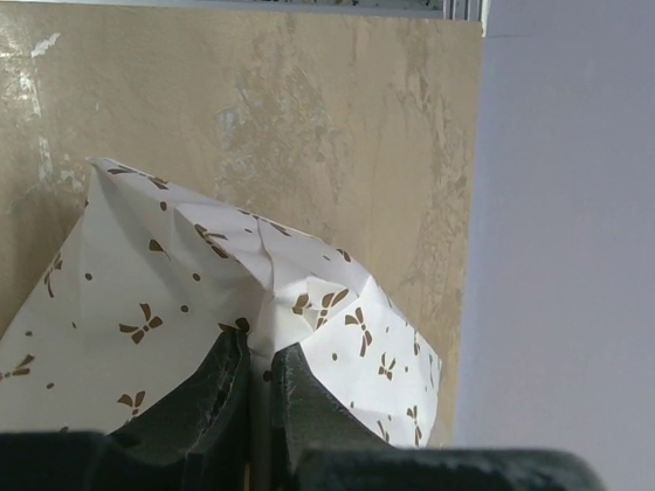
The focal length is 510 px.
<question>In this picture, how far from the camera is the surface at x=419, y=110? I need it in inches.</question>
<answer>16.9 in</answer>
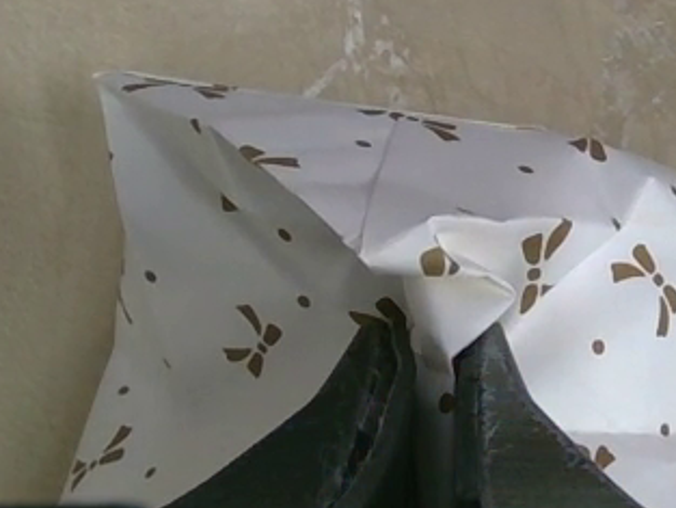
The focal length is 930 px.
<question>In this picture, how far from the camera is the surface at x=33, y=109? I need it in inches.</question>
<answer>9.0 in</answer>
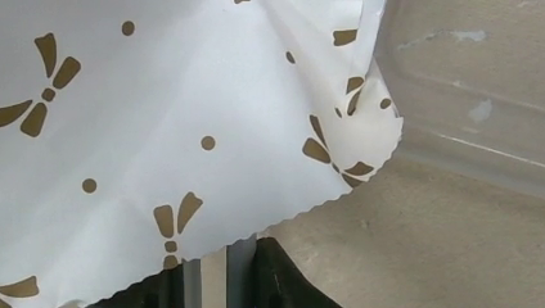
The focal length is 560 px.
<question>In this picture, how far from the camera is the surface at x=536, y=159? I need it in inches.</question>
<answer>6.4 in</answer>
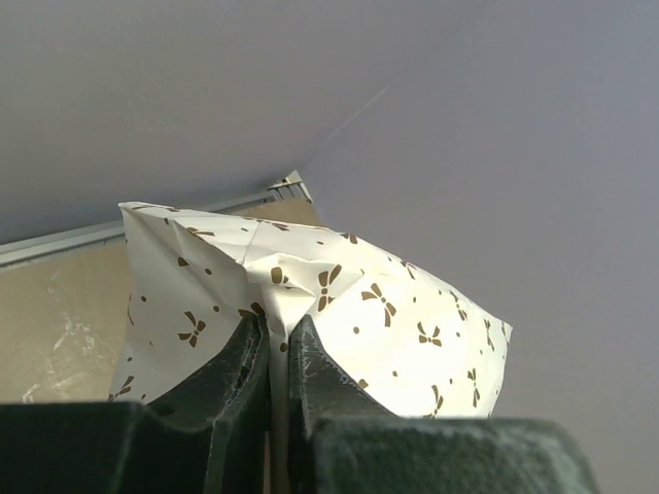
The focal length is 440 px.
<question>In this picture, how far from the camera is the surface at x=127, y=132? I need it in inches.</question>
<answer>15.1 in</answer>
